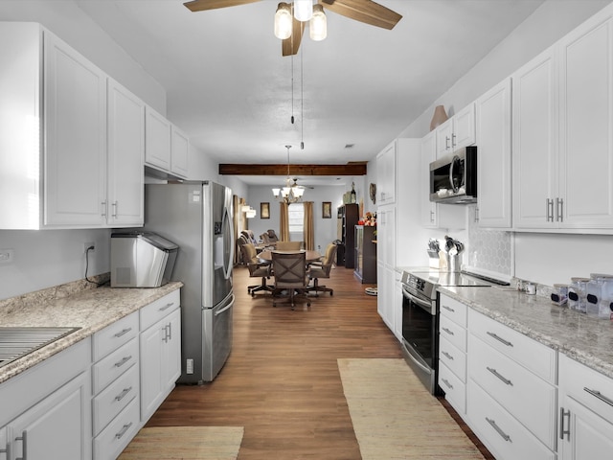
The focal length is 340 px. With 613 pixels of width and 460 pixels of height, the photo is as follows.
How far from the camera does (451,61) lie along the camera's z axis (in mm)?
2979

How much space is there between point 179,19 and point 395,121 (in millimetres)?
3224

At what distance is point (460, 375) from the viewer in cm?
218

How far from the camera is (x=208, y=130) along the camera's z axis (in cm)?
523

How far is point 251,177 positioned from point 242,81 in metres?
6.81

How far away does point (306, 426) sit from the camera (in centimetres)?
222

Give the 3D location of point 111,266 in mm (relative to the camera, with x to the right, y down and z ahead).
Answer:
(-1392, 263, 2396)

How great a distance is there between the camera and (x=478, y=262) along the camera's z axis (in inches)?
120

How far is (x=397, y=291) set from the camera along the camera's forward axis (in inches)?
145

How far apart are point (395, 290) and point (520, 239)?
1.54m

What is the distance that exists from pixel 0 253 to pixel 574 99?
2892 mm

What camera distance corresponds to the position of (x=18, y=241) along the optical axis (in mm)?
1779

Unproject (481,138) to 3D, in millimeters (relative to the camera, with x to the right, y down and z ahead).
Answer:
(1262, -660, 2422)

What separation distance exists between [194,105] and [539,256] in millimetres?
3891

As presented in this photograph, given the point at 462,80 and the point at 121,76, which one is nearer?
the point at 121,76

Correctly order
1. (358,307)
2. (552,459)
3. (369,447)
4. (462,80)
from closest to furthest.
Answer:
(552,459)
(369,447)
(462,80)
(358,307)

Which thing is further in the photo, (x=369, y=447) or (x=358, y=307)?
(x=358, y=307)

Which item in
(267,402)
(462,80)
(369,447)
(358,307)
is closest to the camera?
(369,447)

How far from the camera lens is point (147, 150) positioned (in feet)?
8.18

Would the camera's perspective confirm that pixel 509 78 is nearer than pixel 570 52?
No

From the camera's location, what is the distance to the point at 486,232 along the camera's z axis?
9.58 ft

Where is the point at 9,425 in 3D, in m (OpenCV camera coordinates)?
(-0.96, 0.63, 1.08)

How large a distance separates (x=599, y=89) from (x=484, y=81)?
1627mm
